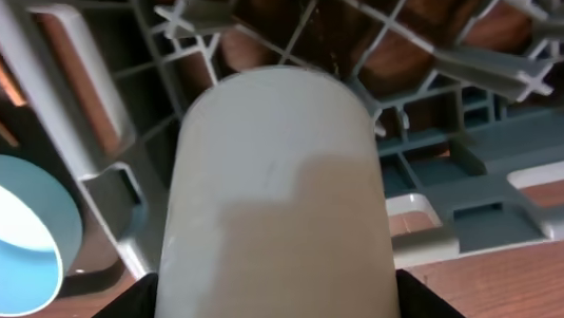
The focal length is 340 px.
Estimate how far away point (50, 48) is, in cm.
12.2
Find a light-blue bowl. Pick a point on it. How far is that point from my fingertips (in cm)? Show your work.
Where the fingertips would meet: pixel (269, 303), depth ~ 9.5 cm
Light-blue bowl: pixel (10, 230), depth ~ 26.9 cm
Forward = object depth - fingertip depth = 26.9 - 9.5 = 17.4 cm
Right of the fingertips ~ -20.6 cm
Down from the fingertips ~ 0.8 cm
Distance = sqrt(forward**2 + right**2 + down**2) = sqrt(17.4**2 + (-20.6)**2 + 0.8**2) = 27.0 cm
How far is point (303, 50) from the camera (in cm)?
19.2
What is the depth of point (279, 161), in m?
0.08
